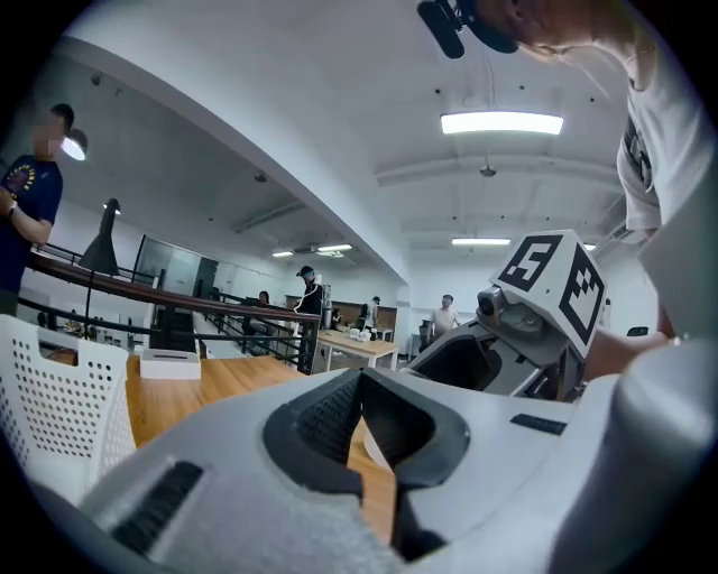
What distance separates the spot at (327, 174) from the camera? 5.5 feet, roughly.
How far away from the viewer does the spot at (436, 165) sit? 7.0 feet or so.
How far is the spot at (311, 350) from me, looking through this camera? Roughly 5.5 feet from the viewpoint.
